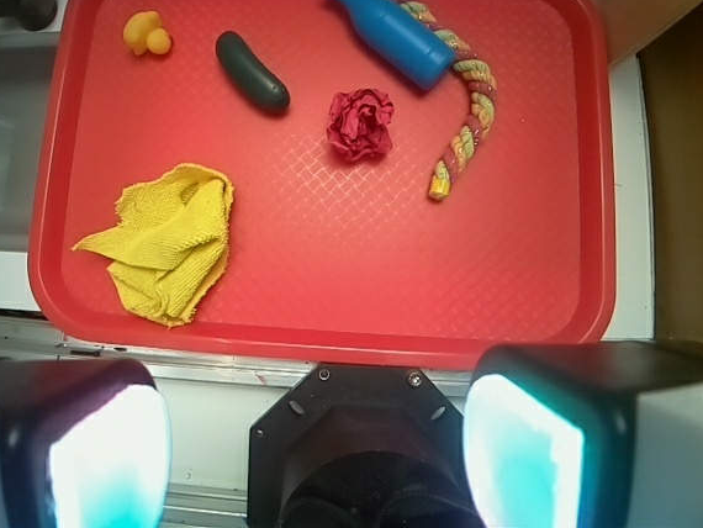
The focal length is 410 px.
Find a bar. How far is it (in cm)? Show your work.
Position in the image: (250, 70)
Endpoints: (217, 38), (283, 111)
Apparent span = sqrt((283 - 217)^2 + (111 - 38)^2) = 98 px
True span ≈ 7.3 cm
Depth = focal length * true span / apparent span = 410 * 7.3 / 98 = 30.5 cm
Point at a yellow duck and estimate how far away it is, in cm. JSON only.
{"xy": [147, 35], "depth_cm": 29.6}
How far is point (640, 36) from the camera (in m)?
0.260
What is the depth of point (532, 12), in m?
0.307
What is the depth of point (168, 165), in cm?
30.0
